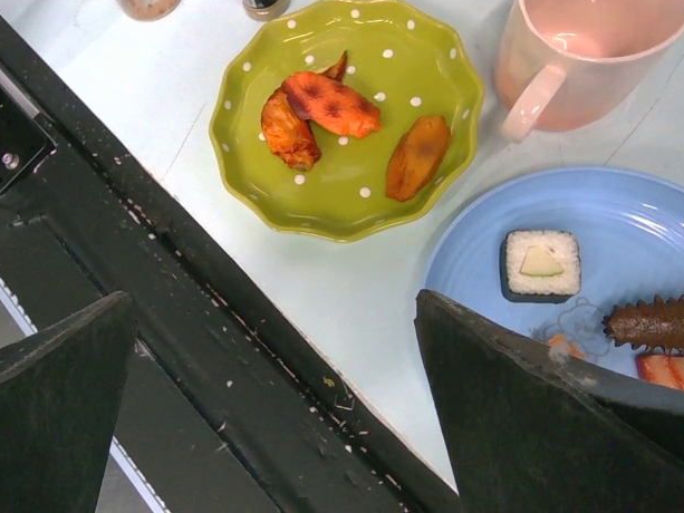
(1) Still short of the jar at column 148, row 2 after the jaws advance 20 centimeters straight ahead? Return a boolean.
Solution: true
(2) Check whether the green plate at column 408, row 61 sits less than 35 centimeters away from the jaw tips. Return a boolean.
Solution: true
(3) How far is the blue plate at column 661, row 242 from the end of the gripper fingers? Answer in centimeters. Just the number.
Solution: 27.5
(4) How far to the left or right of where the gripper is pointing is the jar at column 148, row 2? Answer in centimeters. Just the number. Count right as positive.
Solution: -11.2
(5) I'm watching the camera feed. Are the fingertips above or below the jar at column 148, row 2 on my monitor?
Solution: below
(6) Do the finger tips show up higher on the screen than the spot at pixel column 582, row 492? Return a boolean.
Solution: true
